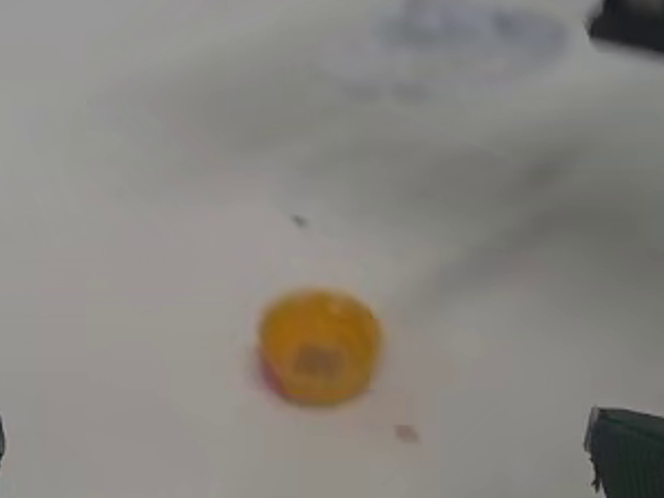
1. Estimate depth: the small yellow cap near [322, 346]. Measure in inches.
Somewhere near 8.1 inches.
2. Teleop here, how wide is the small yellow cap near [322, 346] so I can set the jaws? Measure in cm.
Something like 2.9 centimetres.
